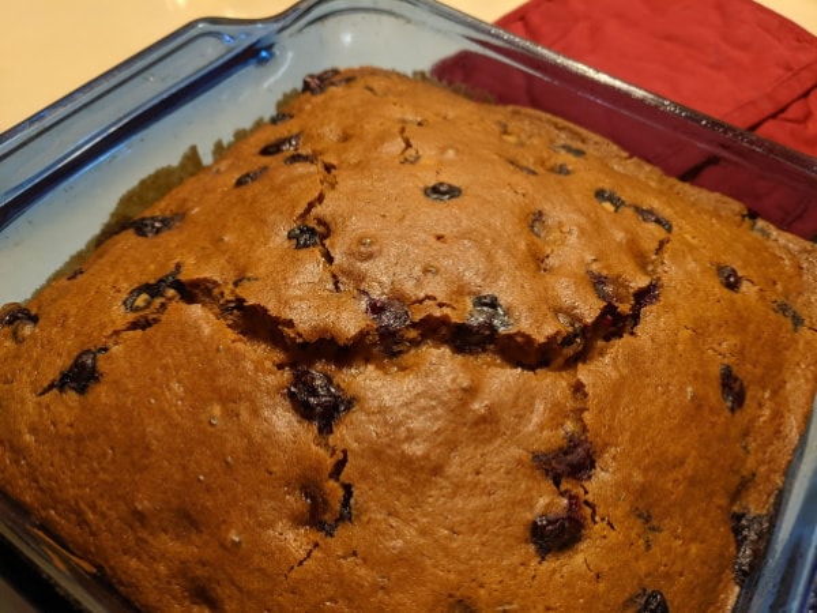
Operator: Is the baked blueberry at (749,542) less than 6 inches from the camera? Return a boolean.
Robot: false
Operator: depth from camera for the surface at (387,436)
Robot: It's about 10.5 inches away.
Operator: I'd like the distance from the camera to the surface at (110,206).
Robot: 13.4 inches.
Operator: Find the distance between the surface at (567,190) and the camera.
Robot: About 12.3 inches.
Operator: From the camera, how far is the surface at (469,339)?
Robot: Roughly 10.9 inches.
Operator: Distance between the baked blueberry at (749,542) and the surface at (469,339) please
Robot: Around 3.3 inches, point to point.
